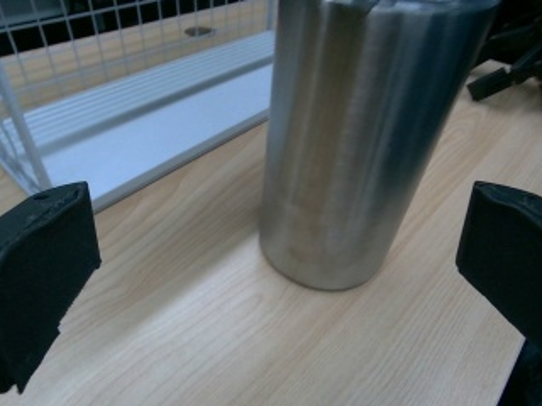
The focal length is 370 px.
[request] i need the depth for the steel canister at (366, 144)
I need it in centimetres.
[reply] 16.4 centimetres
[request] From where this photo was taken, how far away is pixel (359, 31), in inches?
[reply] 5.3 inches
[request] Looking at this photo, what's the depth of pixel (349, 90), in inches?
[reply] 5.9 inches
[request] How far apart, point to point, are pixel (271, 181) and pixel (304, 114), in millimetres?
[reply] 52 millimetres
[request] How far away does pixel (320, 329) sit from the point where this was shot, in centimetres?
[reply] 21.4 centimetres
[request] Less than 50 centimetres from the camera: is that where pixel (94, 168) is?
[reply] yep
